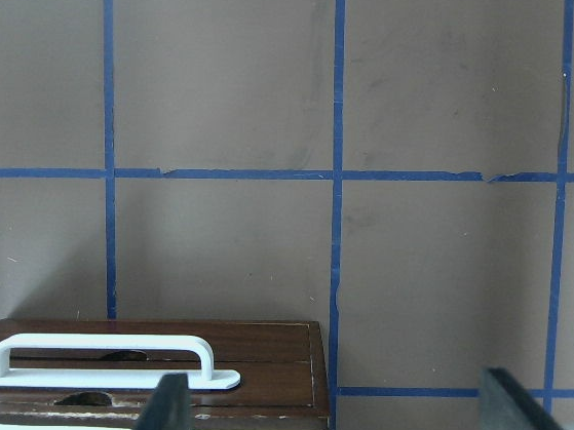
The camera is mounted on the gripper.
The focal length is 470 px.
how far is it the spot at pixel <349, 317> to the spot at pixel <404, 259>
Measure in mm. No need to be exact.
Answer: approx 87 millimeters
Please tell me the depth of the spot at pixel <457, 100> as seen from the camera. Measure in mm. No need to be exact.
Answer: Around 492 millimeters.
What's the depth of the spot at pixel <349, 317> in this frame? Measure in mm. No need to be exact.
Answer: About 518 millimeters.
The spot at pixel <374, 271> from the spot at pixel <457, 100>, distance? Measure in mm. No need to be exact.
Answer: Somewhere around 202 millimeters.
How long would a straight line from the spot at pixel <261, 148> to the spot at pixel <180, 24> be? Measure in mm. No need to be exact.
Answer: Straight line: 154 millimeters.
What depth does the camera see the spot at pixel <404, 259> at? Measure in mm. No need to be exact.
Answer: Maybe 510 millimeters.
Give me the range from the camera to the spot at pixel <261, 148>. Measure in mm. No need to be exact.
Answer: Its depth is about 505 millimeters.
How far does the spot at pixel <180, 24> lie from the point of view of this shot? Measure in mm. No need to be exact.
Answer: Depth: 495 millimeters.
